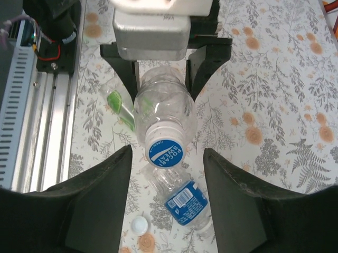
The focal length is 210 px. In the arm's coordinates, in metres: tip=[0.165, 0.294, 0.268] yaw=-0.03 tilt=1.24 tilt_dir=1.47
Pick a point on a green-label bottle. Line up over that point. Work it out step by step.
Green-label bottle: at (117, 103)
Going straight down, the gripper lands at: (167, 152)
Offset right in the picture ≈ -0.055 m
Offset up in the picture ≈ 0.135 m
Picture right, in the arm's axes = (cos(yaw), sin(yaw)) = (cos(-0.03), sin(-0.03)) = (1.000, -0.030)
Picture up, in the arm's axes = (-sin(yaw), cos(yaw)) = (0.030, 1.000)
Move = offset right · picture right + offset up · picture up = -0.055 · (1.000, -0.030) + 0.135 · (0.030, 1.000) = (-0.051, 0.137) m
New position = tip + move = (0.165, 0.294) + (-0.051, 0.137) = (0.114, 0.431) m
Length of the move = √((-0.051)² + 0.137²) = 0.146 m
Lined up before the move (within 0.02 m)? 0.146 ≥ 0.02, so no
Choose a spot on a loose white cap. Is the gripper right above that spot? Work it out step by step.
Loose white cap: at (139, 225)
Going straight down, the gripper lands at: (167, 152)
Offset right in the picture ≈ -0.001 m
Offset up in the picture ≈ -0.068 m
Picture right, in the arm's axes = (cos(yaw), sin(yaw)) = (cos(-0.03), sin(-0.03)) = (1.000, -0.030)
Picture up, in the arm's axes = (-sin(yaw), cos(yaw)) = (0.030, 1.000)
Move = offset right · picture right + offset up · picture up = -0.001 · (1.000, -0.030) + (-0.068) · (0.030, 1.000) = (-0.003, -0.068) m
New position = tip + move = (0.165, 0.294) + (-0.003, -0.068) = (0.162, 0.226) m
Length of the move = √((-0.003)² + (-0.068)²) = 0.068 m
Lined up (within 0.02 m)? 0.068 ≥ 0.02, so no
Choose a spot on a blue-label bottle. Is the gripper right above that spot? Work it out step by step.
Blue-label bottle: at (185, 201)
Going straight down, the gripper lands at: (167, 152)
Offset right in the picture ≈ 0.067 m
Offset up in the picture ≈ -0.030 m
Picture right, in the arm's axes = (cos(yaw), sin(yaw)) = (cos(-0.03), sin(-0.03)) = (1.000, -0.030)
Picture up, in the arm's axes = (-sin(yaw), cos(yaw)) = (0.030, 1.000)
Move = offset right · picture right + offset up · picture up = 0.067 · (1.000, -0.030) + (-0.030) · (0.030, 1.000) = (0.066, -0.032) m
New position = tip + move = (0.165, 0.294) + (0.066, -0.032) = (0.231, 0.262) m
Length of the move = √(0.066² + (-0.032)²) = 0.073 m
Lined up (within 0.02 m)? 0.073 ≥ 0.02, so no
